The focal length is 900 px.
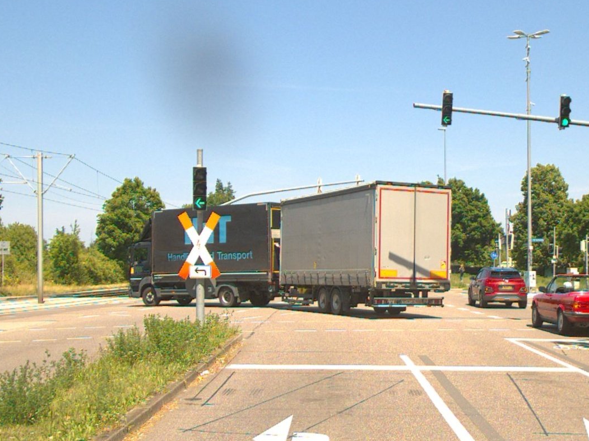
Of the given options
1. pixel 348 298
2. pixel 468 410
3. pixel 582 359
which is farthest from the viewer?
pixel 348 298

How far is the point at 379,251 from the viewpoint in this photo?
2538 centimetres

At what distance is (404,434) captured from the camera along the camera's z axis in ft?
26.7

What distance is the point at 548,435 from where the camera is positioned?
808 centimetres

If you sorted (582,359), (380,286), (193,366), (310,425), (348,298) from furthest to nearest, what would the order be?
(348,298) > (380,286) > (582,359) > (193,366) > (310,425)

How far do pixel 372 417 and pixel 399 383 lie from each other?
274 cm

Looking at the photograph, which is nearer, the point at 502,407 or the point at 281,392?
the point at 502,407

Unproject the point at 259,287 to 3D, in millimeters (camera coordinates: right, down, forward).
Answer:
(-1343, 2434, 34702)

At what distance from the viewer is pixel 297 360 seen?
1438 cm

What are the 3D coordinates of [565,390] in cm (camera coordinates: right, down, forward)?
(334, 200, 1086)

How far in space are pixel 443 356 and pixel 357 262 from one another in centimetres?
1158

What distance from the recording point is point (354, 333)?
64.5ft

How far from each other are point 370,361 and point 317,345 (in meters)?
2.78

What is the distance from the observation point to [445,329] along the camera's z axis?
21.3 m

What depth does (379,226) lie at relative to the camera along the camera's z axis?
1001 inches

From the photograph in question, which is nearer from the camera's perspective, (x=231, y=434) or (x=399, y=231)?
(x=231, y=434)

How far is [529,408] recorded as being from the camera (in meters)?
9.57

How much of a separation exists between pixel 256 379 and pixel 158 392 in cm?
230

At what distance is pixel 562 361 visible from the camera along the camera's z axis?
14.3 meters

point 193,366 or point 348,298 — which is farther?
point 348,298

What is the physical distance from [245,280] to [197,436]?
26262 millimetres

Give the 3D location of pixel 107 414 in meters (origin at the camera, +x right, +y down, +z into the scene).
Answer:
(-1.68, 1.67, 8.26)

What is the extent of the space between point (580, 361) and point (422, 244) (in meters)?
11.8
